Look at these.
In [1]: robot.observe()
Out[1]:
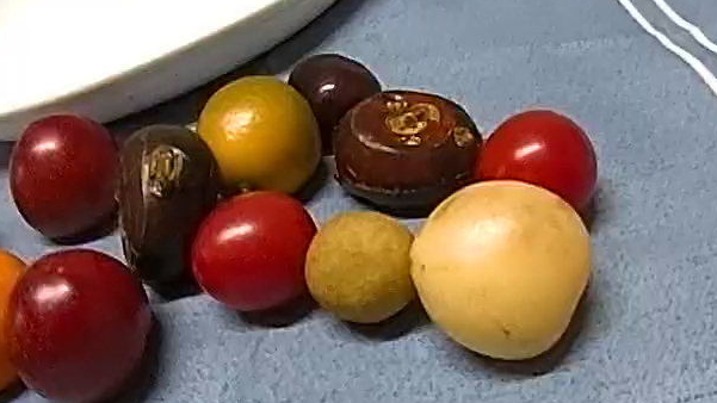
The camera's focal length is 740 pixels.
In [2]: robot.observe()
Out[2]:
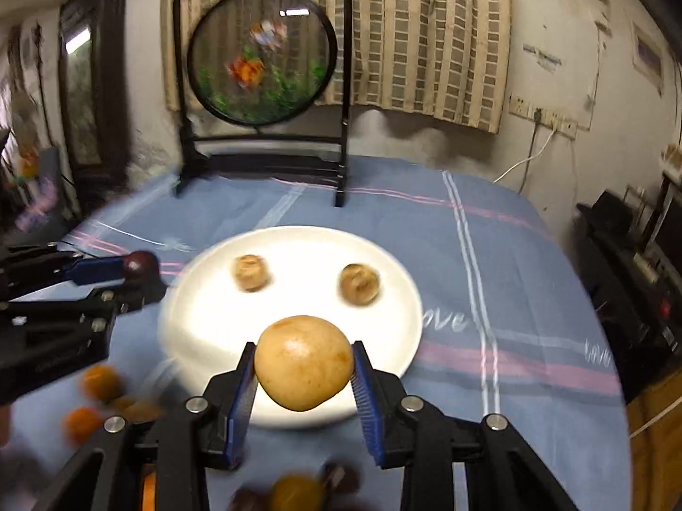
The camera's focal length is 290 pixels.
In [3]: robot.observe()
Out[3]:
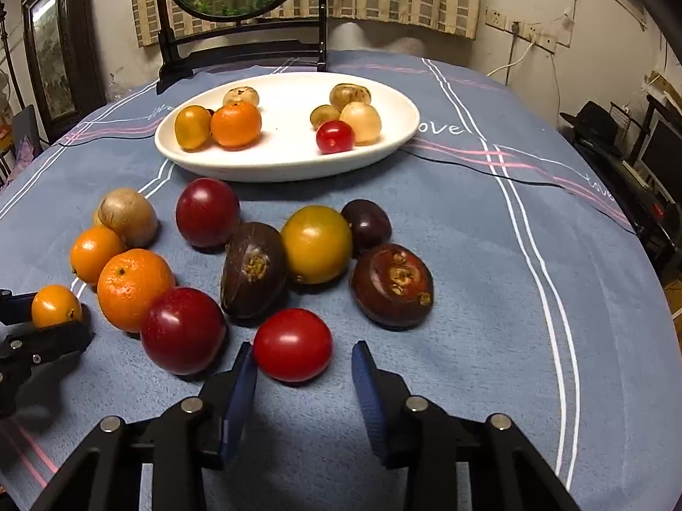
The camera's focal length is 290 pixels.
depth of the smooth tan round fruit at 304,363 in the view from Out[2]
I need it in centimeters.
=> 9.5 cm.
